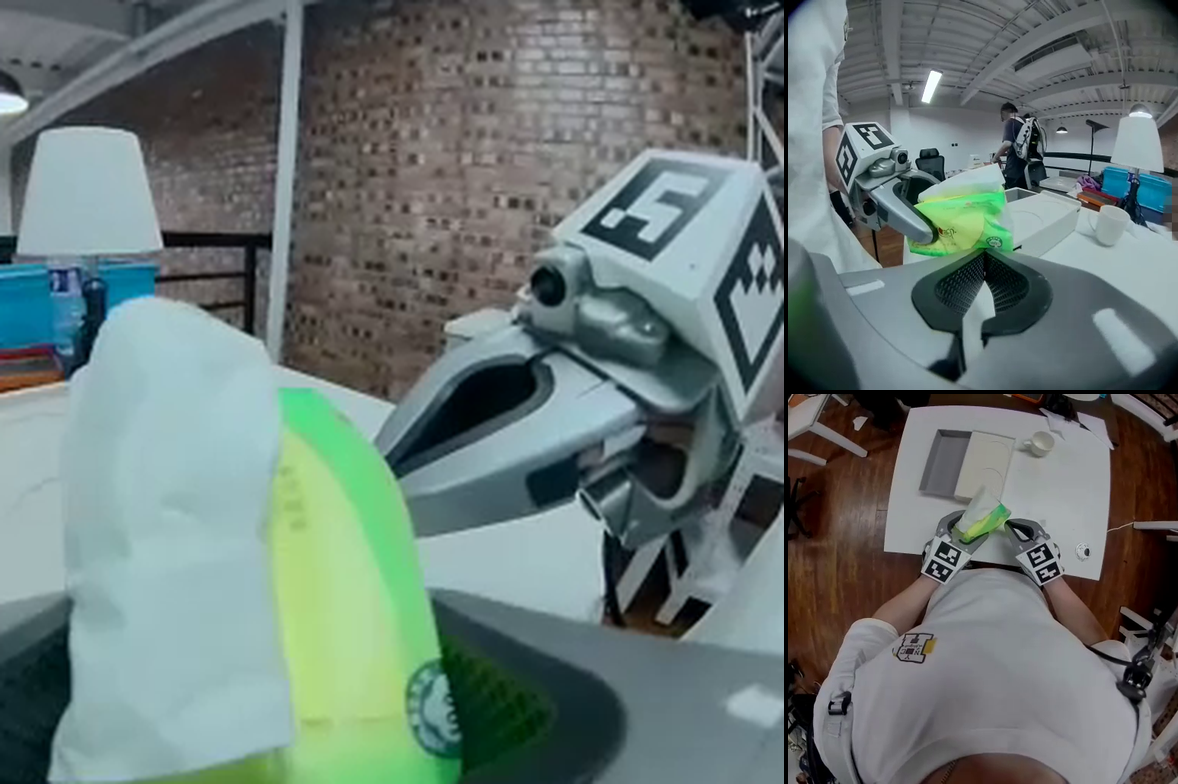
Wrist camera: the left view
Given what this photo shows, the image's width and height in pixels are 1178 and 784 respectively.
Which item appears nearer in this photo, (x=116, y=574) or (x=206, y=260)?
(x=116, y=574)

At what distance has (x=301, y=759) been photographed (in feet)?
0.218

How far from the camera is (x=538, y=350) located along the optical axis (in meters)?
0.189

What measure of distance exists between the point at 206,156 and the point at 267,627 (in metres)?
3.257

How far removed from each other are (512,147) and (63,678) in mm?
2179

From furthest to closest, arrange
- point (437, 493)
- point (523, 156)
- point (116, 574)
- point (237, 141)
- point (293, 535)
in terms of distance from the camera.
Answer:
point (237, 141), point (523, 156), point (437, 493), point (293, 535), point (116, 574)

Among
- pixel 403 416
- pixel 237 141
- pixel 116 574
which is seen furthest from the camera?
pixel 237 141

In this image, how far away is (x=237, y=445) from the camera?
0.097 metres

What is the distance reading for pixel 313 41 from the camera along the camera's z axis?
1.991 metres

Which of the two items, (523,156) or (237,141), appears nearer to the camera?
(523,156)

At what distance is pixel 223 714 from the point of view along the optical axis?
0.064 m

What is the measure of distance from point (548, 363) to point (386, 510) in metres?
0.103

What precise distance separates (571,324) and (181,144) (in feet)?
11.259

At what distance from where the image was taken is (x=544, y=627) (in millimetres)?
89

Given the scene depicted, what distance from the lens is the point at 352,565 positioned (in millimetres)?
97

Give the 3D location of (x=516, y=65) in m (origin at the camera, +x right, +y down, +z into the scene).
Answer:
(0.644, -1.416, 1.691)

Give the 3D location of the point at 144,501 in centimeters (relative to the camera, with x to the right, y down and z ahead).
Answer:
(-5.3, 2.5, 8.1)

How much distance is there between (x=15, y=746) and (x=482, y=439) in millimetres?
167

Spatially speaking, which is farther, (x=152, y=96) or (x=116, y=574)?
(x=152, y=96)

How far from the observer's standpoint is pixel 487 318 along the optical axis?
1.576 m

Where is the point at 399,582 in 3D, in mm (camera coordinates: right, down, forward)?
(4, 45, 99)

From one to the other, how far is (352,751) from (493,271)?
6.816 feet

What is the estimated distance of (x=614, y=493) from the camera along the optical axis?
0.626ft
